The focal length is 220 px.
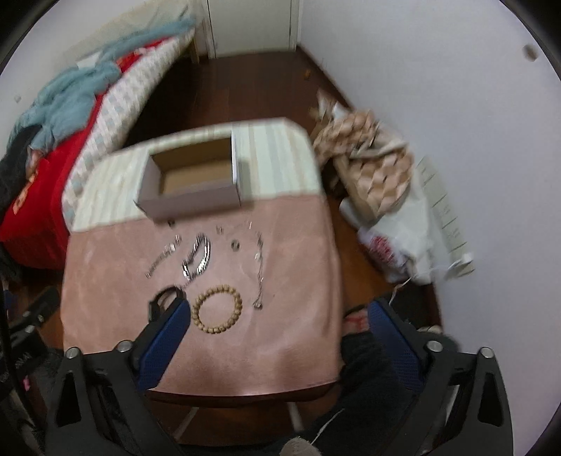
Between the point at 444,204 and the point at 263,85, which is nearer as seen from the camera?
the point at 444,204

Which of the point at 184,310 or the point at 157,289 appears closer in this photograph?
the point at 184,310

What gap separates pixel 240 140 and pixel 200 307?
34.9 centimetres

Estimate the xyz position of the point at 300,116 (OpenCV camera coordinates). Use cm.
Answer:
(12.7, -71.8, 112.8)

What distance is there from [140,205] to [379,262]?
0.724m

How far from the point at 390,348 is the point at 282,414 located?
75.8 centimetres

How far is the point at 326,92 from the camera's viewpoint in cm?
125.5

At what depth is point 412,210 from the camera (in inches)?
26.55

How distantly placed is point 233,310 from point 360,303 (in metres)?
0.578

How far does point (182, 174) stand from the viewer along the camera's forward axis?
0.402m

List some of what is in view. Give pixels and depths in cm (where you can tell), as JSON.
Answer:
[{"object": "wooden bead bracelet", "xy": [217, 309]}, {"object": "thin necklace", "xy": [259, 259]}, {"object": "plastic bag", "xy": [396, 238], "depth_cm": 61.8}, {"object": "checkered cloth", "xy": [365, 154], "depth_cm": 70.2}]

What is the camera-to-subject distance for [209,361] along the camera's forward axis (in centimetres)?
27.5

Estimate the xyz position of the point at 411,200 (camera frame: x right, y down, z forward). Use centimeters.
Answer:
(49.4, -14.1, 68.8)

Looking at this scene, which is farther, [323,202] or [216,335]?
[323,202]

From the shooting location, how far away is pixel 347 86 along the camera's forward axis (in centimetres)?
105.2

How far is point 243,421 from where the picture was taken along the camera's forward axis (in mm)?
561

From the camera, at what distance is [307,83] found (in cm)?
130.6

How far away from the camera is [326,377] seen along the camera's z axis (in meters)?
0.267
